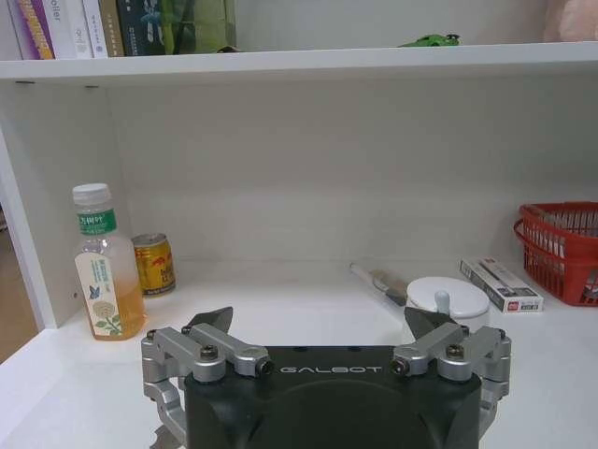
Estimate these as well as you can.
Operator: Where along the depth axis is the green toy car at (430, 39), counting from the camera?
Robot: The camera is 44.9 centimetres from the green toy car at (430, 39).
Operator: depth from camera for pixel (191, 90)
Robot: Its depth is about 63.1 centimetres.
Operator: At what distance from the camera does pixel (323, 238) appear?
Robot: Looks like 70.6 centimetres.
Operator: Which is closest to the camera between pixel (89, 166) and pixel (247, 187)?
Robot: Pixel (89, 166), I think.
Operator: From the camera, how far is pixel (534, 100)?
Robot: It's roughly 60.5 centimetres from the lens.
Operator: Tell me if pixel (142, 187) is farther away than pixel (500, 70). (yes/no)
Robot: yes
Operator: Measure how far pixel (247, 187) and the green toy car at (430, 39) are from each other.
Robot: Approximately 37.9 centimetres.
